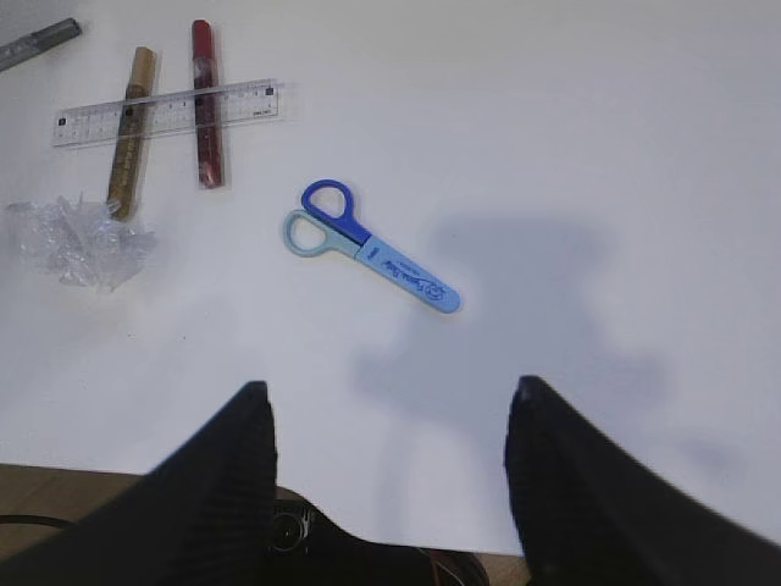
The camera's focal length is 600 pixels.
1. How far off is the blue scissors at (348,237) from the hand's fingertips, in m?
0.254 m
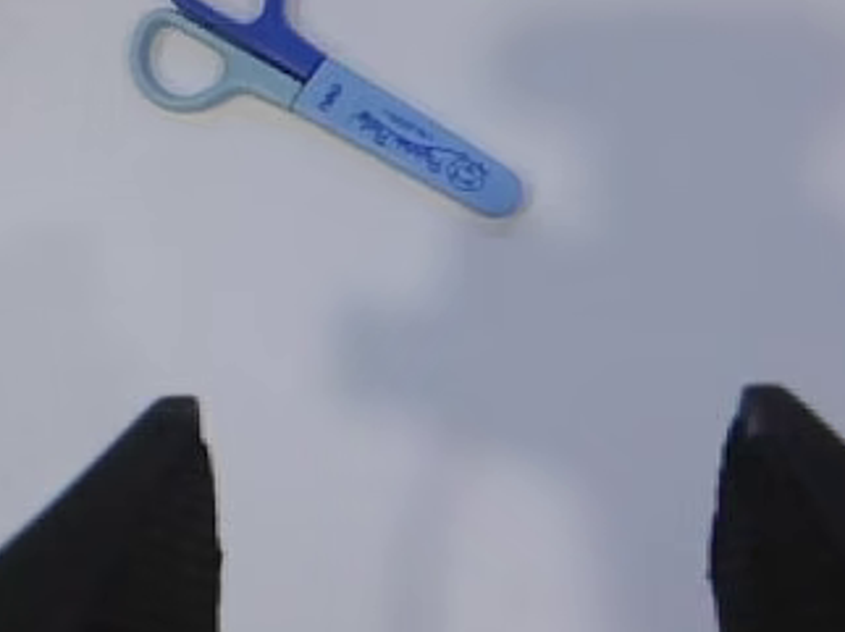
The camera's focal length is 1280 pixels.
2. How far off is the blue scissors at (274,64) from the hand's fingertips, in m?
0.255 m
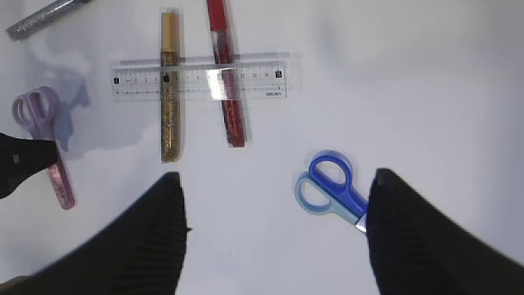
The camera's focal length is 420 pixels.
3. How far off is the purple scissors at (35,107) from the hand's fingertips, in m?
0.386 m
